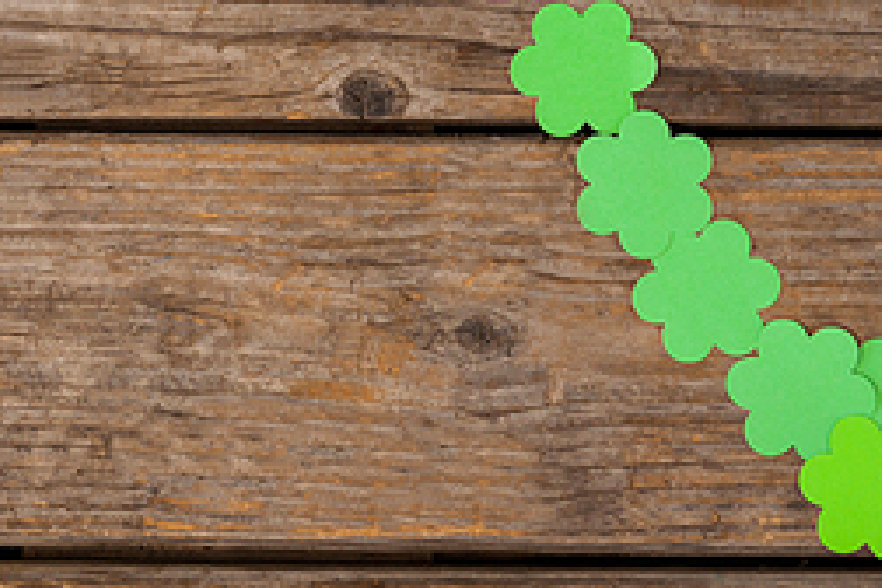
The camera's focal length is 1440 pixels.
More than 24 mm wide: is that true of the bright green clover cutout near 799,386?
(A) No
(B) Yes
B

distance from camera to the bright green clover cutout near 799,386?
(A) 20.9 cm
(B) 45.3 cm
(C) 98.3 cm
B

